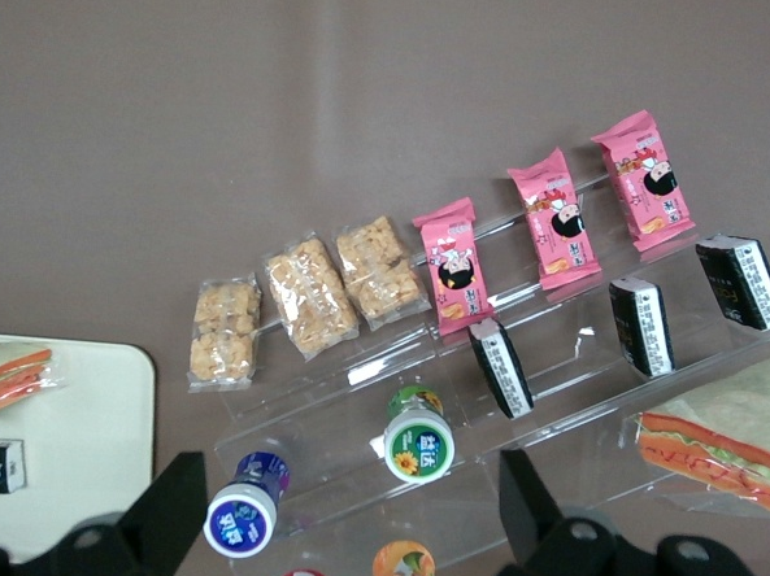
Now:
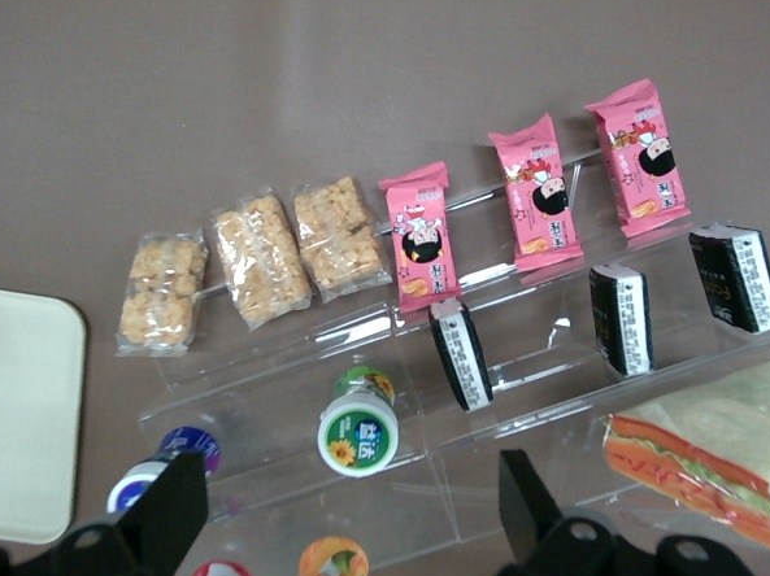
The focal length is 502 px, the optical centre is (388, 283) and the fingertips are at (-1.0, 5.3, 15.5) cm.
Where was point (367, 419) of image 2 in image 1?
[426, 432]
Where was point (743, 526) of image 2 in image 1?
[767, 500]
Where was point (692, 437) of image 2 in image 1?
[715, 427]
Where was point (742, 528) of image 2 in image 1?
[766, 502]
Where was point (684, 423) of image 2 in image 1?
[707, 415]
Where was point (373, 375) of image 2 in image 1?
[423, 393]
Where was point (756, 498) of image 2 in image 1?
out of view
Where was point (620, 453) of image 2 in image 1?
[652, 446]
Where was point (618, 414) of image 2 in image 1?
[647, 411]
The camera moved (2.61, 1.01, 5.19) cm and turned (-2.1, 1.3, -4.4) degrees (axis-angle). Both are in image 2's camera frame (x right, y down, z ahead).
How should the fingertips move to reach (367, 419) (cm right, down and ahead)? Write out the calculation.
In image 1: (426, 432)
Lens distortion: small
With the camera's turn undone = (426, 432) rotated by (2.1, -1.3, 4.4) degrees = (404, 414)
Shift in x = 404 − 367 = 37 px
Pixels from centre = 404 − 388 = 16 px
Depth = (focal length × move right − pixels from centre × move ahead) / shift = (502 × 2.61 − 16 × 5.19) / 37 = (1310.22 − 83.04) / 37 = 1227.18 / 37 = 33.2 cm
Right of the camera = (x − centre x) × depth / focal length = (367 − 388) × 33.2 / 502 = -1.4 cm
Down from the camera = (y − centre y) × depth / focal length = (419 − 283) × 33.2 / 502 = 9.0 cm
Offset = (right, down, depth) − fingertips = (-1.4, 9.0, 33.2) − (-1.0, 5.3, 15.5) = (-0.4, 3.7, 17.7) cm
Would closing now pinch that exact spot? no
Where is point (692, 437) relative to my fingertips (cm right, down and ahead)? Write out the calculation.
In image 1: (715, 427)
Lens distortion: small
With the camera's turn undone = (715, 427) rotated by (2.1, -1.3, 4.4) degrees = (685, 429)
Shift in y = 429 − 437 = -8 px, too small to triangulate
Depth by eye ≈ 30.1 cm
Right of the camera ≈ 18.4 cm
Down from the camera ≈ 9.4 cm
Offset = (right, down, depth) − fingertips = (18.4, 9.4, 30.1) − (-1.0, 5.3, 15.5) = (19.4, 4.1, 14.6) cm
Would closing now pinch that exact spot? no
